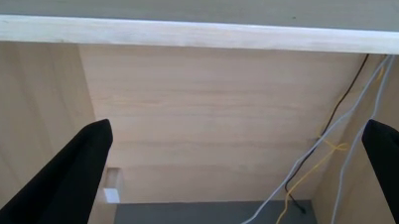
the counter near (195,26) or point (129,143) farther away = point (129,143)
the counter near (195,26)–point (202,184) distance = 934 millimeters
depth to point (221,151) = 1015 millimeters
